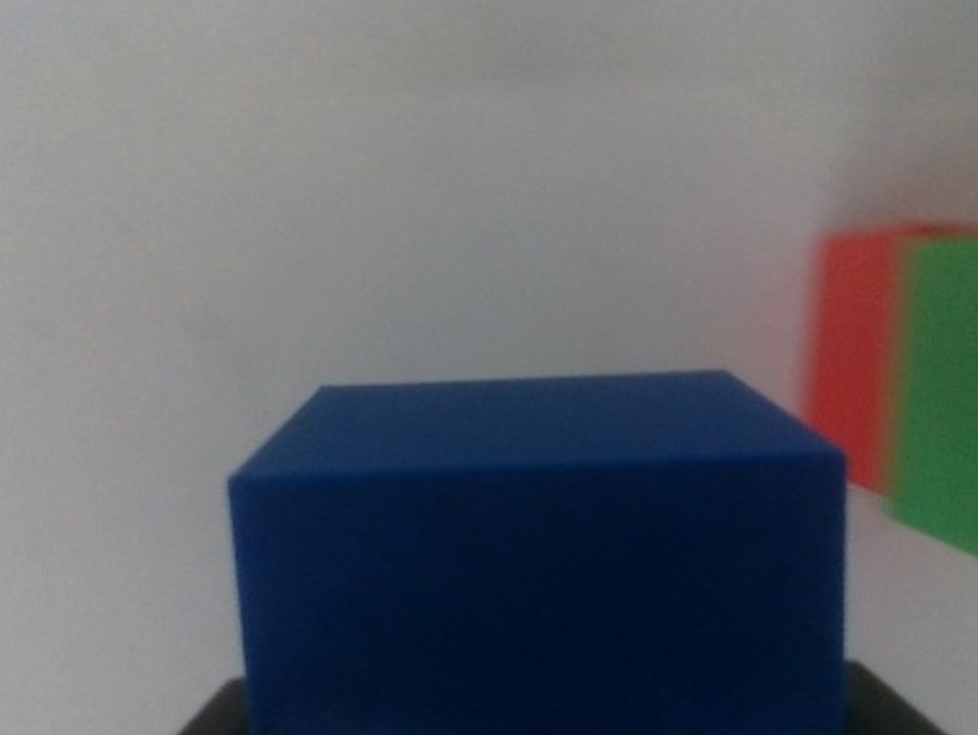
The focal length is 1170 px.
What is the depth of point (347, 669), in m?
0.099
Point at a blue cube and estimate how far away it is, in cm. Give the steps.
Position in the image: (542, 645)
Opposite edges: (244, 652), (842, 652)
Span in the image = 842 - 244 = 598 px
True span: about 5.2 cm
Distance = focal length * true span / span in the image = 1170 * 5.2 / 598 = 10.2 cm
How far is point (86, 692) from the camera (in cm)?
25.0
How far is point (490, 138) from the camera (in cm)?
24.5
